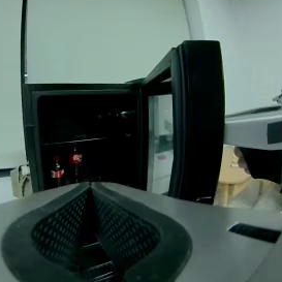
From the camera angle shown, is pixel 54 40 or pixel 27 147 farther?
pixel 54 40

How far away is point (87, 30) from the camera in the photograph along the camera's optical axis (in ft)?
3.279

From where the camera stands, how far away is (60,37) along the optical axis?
0.898m

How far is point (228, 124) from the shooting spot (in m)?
0.167

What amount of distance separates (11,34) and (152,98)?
3.608 feet

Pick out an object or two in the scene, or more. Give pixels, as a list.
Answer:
- door (197,120)

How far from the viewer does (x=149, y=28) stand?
1.326m

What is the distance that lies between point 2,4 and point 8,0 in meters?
0.060

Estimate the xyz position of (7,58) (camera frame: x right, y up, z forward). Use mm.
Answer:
(-887, 552, 700)

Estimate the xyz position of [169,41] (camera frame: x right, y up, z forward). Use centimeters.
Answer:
(36.5, 101.6, 149.8)

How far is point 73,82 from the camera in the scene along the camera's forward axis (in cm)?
104.7

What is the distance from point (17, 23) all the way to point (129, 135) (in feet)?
3.725

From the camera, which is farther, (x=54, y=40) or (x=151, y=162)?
(x=54, y=40)

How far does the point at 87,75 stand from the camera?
1.095 m

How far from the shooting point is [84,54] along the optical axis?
1.038 m

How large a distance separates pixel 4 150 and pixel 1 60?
672 mm

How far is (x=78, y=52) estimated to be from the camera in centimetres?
101.0

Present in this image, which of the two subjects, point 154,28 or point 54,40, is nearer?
point 54,40
